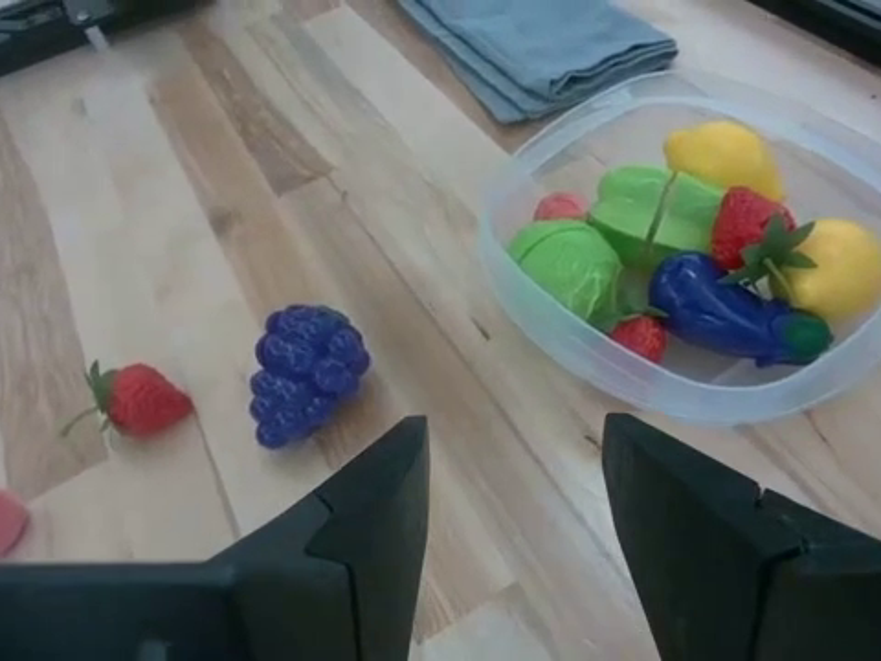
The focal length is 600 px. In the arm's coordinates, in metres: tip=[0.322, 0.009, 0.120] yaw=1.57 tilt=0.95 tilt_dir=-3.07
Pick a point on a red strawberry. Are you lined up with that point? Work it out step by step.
Red strawberry: pixel (142, 404)
Where the gripper would land, going straight down: (524, 588)
Offset right in the image: about -0.167 m
Offset up in the image: about 0.076 m
Image right, in the arm's axes = (cos(yaw), sin(yaw)) = (cos(1.57), sin(1.57)) = (0.001, 1.000)
Image up, in the arm's axes = (-sin(yaw), cos(yaw)) = (-1.000, 0.001)
Move = offset right * image right + offset up * image up = -0.167 * (0.001, 1.000) + 0.076 * (-1.000, 0.001) = (-0.076, -0.167) m
New position = tip + move = (0.322, 0.009) + (-0.076, -0.167) = (0.246, -0.158) m
Length of the move = sqrt((-0.076)^2 + (-0.167)^2) = 0.183 m
Lined up (within 0.02 m)? 0.183 >= 0.02, so no
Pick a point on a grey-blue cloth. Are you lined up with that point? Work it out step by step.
Grey-blue cloth: pixel (538, 52)
Where the gripper would land, going straight down: (524, 588)
Offset right in the image: about 0.029 m
Offset up in the image: about 0.335 m
Image right, in the arm's axes = (cos(yaw), sin(yaw)) = (cos(1.57), sin(1.57)) = (0.001, 1.000)
Image up, in the arm's axes = (-sin(yaw), cos(yaw)) = (-1.000, 0.001)
Move = offset right * image right + offset up * image up = 0.029 * (0.001, 1.000) + 0.335 * (-1.000, 0.001) = (-0.335, 0.029) m
New position = tip + move = (0.322, 0.009) + (-0.335, 0.029) = (-0.013, 0.038) m
Length of the move = sqrt((-0.335)^2 + 0.029^2) = 0.336 m
Lined up (within 0.02 m)? 0.336 >= 0.02, so no
